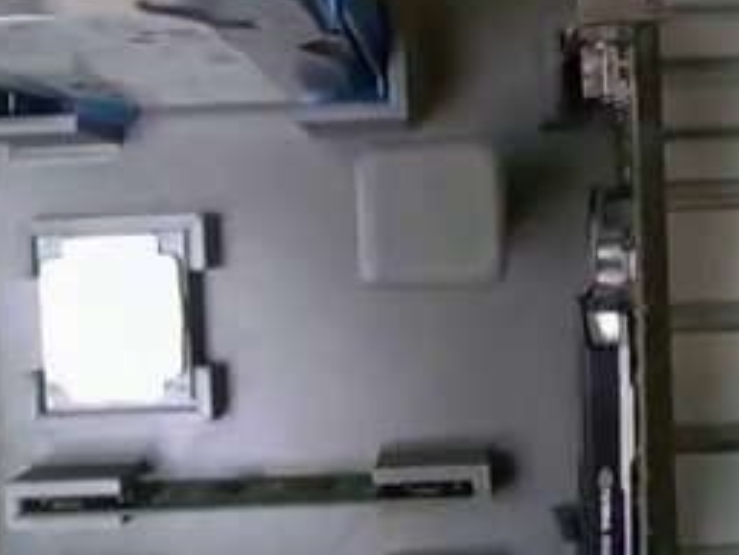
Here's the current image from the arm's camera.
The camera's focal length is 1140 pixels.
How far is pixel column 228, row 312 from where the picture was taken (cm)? 36.3 centimeters.
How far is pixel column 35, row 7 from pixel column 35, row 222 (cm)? Approximately 13.3 centimeters.
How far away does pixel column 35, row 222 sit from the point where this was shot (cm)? Around 35.9 centimeters.
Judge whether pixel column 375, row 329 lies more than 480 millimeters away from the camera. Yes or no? No
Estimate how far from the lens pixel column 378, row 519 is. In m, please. Estimated at 0.359 meters.
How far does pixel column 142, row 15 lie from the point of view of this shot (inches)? Depth: 9.5 inches.
